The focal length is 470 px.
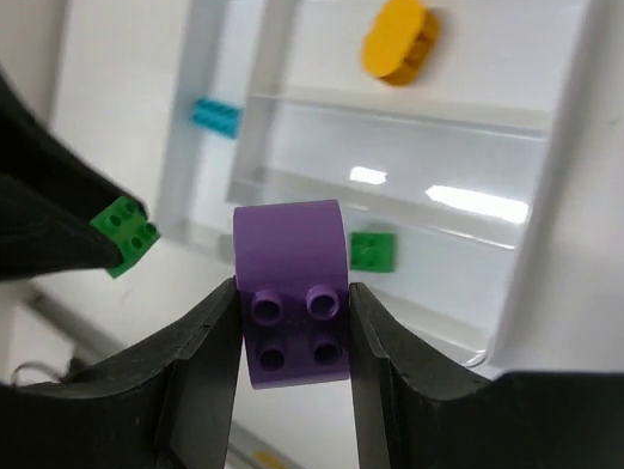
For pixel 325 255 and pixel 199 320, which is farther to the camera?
pixel 325 255

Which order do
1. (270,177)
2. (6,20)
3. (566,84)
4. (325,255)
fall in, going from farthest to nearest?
(6,20), (270,177), (566,84), (325,255)

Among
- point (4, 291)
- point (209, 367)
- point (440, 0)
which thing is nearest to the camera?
point (209, 367)

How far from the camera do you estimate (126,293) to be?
23.95 inches

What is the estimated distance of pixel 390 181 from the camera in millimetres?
382

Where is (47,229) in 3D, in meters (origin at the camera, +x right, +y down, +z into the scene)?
(-0.133, -0.003, 0.234)

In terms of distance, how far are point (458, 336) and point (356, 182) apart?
14.9 centimetres

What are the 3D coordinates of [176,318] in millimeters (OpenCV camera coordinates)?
(-158, 98, 549)

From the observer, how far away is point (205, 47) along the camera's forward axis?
0.500 meters

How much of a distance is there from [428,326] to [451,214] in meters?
0.087

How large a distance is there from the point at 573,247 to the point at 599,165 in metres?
0.055

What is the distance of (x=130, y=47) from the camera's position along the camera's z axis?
609 millimetres

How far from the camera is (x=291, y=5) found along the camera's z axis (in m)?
0.436

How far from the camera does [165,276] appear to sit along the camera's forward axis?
560mm

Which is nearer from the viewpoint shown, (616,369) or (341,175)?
(616,369)

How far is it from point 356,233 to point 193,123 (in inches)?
9.66

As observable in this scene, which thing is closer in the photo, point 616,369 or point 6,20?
point 616,369

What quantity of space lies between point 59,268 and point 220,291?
0.522 ft

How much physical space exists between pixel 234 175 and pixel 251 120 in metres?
0.054

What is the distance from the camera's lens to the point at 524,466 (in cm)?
3.2

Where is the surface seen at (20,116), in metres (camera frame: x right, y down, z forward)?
(-0.158, -0.064, 0.253)

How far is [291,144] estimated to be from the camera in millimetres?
444

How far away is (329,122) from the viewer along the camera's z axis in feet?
1.371
